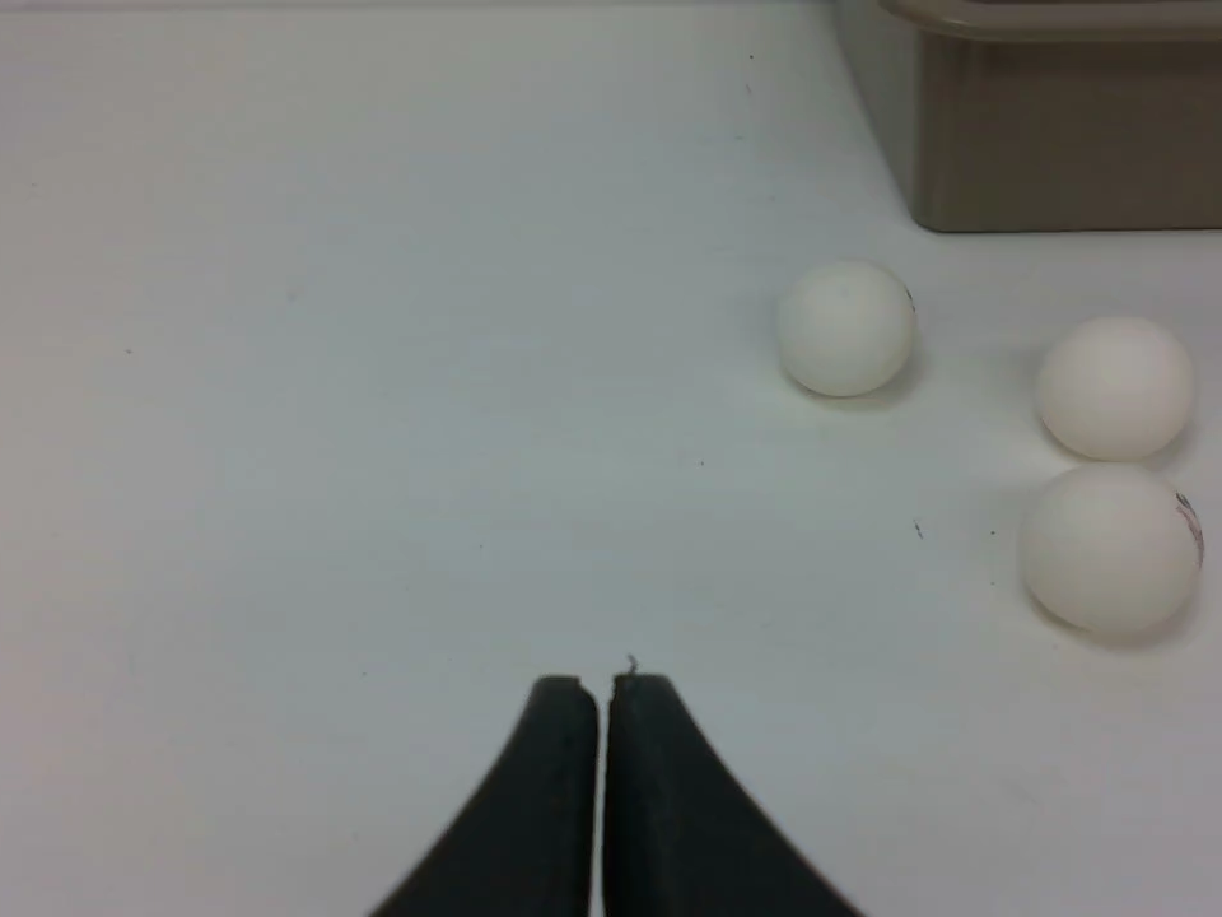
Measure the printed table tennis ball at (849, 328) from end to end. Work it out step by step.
Actual size ≈ 3.9 cm
Endpoints: (777, 337), (914, 320)
Size in pixels = √((914 - 777)² + (337 - 320)²) = 138 px
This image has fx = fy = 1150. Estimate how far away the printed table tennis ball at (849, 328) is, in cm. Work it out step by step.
Depth = focal length · actual size / size in pixels = 1150 · 3.9 / 138 = 32.5 cm
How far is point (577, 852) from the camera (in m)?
0.083
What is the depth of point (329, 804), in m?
0.247
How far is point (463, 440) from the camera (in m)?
0.328
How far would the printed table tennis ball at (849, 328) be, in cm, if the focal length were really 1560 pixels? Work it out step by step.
Depth = focal length · actual size / size in pixels = 1560 · 3.9 / 138 = 44.1 cm
